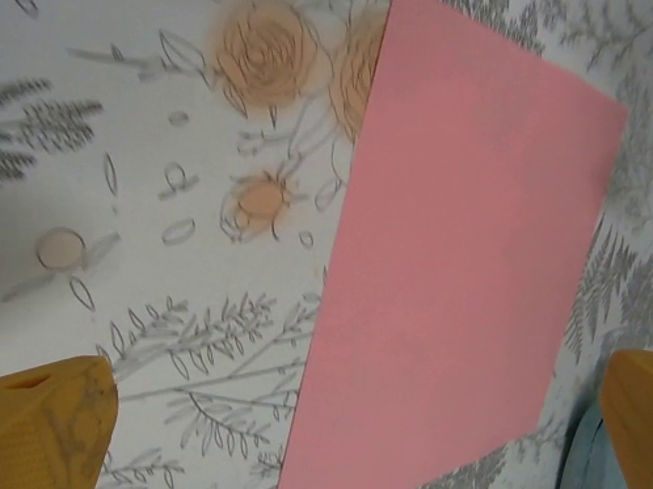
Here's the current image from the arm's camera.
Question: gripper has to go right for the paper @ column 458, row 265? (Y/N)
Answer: Y.

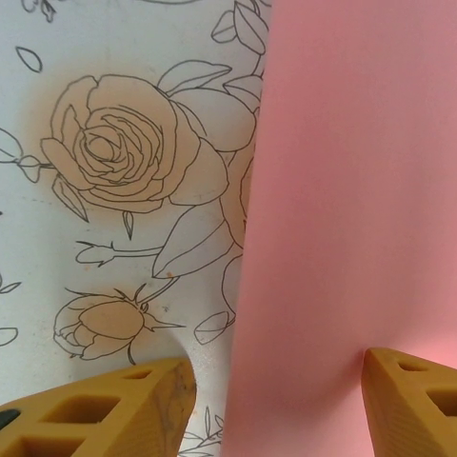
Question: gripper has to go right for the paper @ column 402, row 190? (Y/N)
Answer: Y.

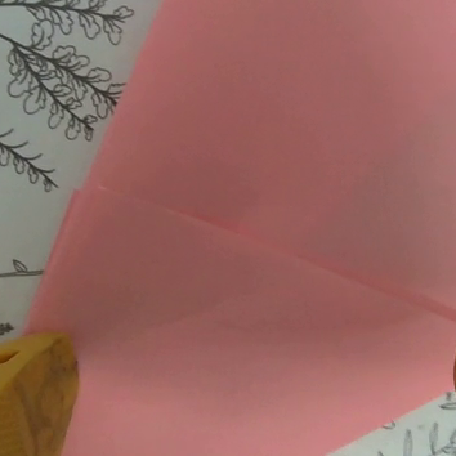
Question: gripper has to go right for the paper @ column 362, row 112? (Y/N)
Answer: Y.

